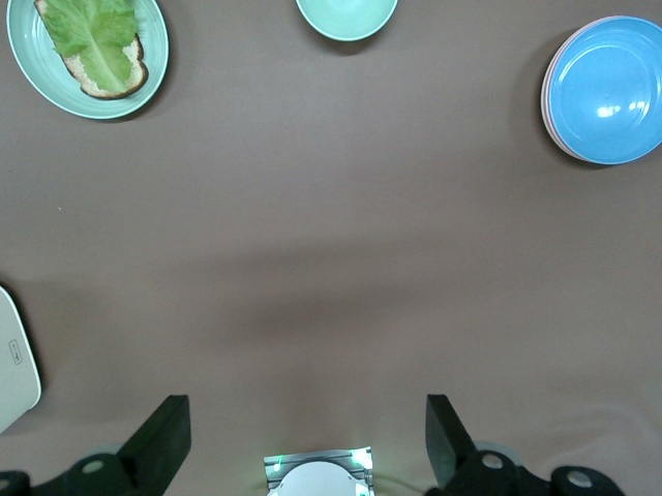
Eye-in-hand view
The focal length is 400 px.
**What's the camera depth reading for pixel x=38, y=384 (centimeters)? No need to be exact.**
64 cm

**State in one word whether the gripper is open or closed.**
Open

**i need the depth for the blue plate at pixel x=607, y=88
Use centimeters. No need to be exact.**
58 cm

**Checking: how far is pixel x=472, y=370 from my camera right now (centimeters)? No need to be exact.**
70 cm

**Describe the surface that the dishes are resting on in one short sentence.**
The dishes rest on a plain, smooth grey-brown surface.

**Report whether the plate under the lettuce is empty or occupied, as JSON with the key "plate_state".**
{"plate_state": "occupied"}

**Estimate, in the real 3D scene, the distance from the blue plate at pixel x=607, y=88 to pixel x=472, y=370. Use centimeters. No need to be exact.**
49 cm

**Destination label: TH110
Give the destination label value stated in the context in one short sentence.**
The destination label is TH110.

